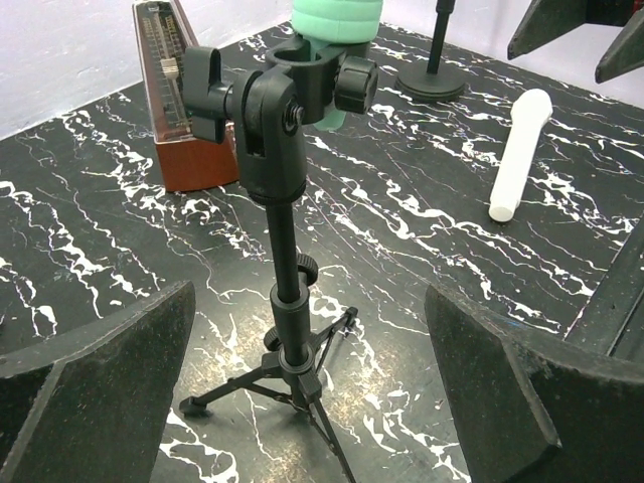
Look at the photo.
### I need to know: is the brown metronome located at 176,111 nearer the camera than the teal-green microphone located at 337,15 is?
no

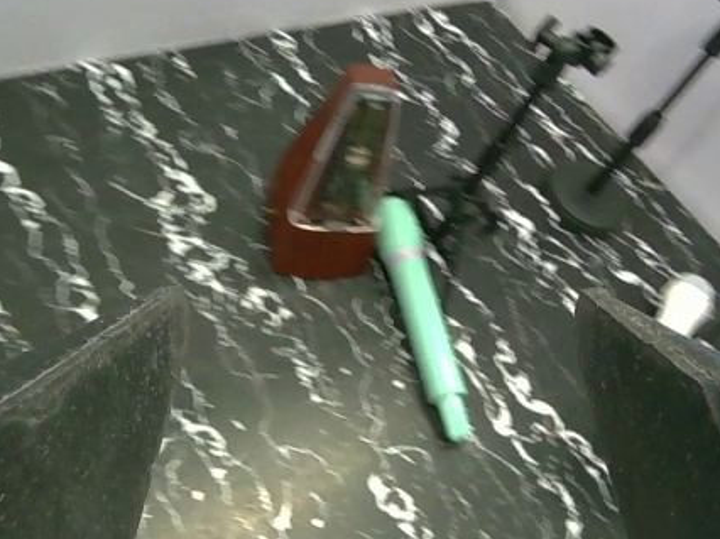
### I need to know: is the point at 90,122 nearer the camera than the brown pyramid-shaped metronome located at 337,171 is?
no

